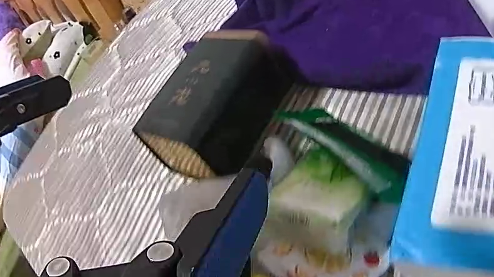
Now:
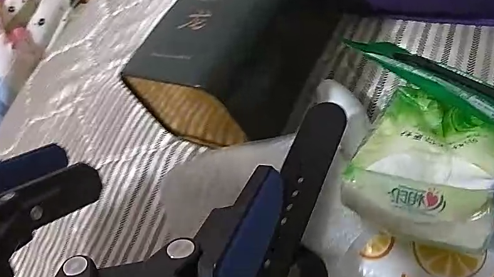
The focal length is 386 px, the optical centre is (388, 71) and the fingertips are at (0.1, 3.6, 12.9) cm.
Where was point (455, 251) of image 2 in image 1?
[330, 255]
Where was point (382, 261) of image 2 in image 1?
[285, 257]
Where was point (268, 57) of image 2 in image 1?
[230, 122]
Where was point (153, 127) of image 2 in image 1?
[156, 163]
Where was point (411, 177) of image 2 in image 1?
[299, 206]
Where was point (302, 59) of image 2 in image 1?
[256, 121]
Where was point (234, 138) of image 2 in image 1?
[209, 174]
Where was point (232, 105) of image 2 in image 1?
[205, 155]
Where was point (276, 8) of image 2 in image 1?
[235, 88]
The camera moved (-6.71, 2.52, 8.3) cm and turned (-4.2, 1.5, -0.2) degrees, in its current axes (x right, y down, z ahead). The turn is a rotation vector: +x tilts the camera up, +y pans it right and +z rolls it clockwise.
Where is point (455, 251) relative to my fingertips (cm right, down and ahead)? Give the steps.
Same point in image 1: (330, 255)
Lens distortion: too large to triangulate
Depth by eye ≈ 13.6 cm
Right of the camera ≈ 2.6 cm
Down from the camera ≈ 6.9 cm
Offset = (right, down, depth) - fingertips = (2.6, 6.9, 13.6) - (0.1, 3.6, 12.9) = (2.5, 3.3, 0.7) cm
Is that point where the fingertips would close? no
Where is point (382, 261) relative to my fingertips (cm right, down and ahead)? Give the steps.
Same point in image 1: (285, 257)
Lens distortion: too large to triangulate
Depth by eye ≈ 13.6 cm
Right of the camera ≈ -0.2 cm
Down from the camera ≈ 7.3 cm
Offset = (right, down, depth) - fingertips = (-0.2, 7.3, 13.6) - (0.1, 3.6, 12.9) = (-0.3, 3.7, 0.7) cm
Is that point where the fingertips would close? no
